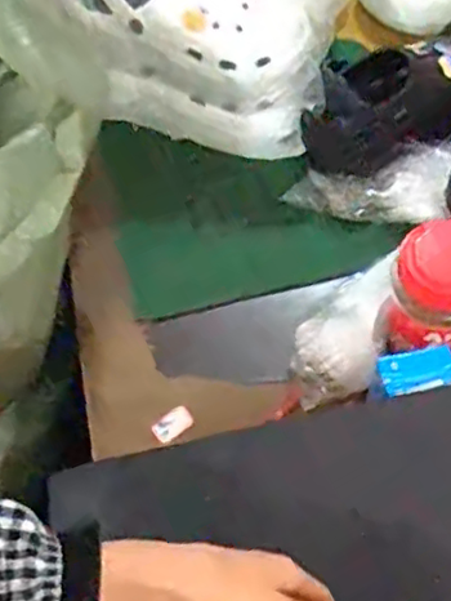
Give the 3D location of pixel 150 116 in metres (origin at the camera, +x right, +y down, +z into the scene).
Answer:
(-0.079, -0.203, 0.895)

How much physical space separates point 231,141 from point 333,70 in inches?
6.06

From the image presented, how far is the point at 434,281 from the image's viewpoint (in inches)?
25.63

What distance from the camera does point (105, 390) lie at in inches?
30.51

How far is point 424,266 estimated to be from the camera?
65.0 centimetres

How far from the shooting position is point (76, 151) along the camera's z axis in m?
0.621

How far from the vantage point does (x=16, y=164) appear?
63.1cm

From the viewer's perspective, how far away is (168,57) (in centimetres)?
82.0

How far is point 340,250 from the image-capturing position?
83.2 centimetres

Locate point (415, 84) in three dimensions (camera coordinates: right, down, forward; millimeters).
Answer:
(217, -243, 860)

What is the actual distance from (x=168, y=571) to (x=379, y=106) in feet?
1.948

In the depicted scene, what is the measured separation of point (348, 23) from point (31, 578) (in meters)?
0.799

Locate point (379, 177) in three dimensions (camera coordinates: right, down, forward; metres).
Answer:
(0.173, -0.136, 0.846)

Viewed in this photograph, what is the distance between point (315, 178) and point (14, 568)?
1.911ft

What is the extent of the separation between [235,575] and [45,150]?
1.178 feet

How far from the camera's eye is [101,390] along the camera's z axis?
77.4 centimetres

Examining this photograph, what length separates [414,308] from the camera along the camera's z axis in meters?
0.670

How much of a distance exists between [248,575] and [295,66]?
56.1 cm
